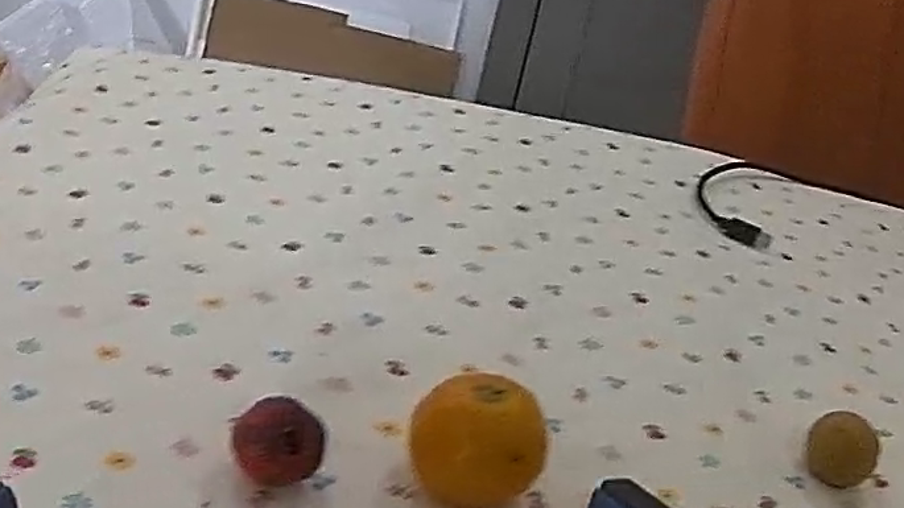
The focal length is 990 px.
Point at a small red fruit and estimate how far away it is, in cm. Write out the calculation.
Position in the image: (276, 442)
Edges: (236, 467), (320, 419)
Apparent size = √((320 - 236)² + (467 - 419)²) = 97 px
True size ≈ 2.5 cm
Distance from the camera = focal length · true size / apparent size = 990 · 2.5 / 97 = 25.5 cm
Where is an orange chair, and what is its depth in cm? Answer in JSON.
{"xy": [894, 79], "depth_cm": 70.1}
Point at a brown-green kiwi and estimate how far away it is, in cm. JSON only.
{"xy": [843, 449], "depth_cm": 29.0}
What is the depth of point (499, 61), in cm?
173.0
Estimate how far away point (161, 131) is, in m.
0.461
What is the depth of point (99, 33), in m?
1.593
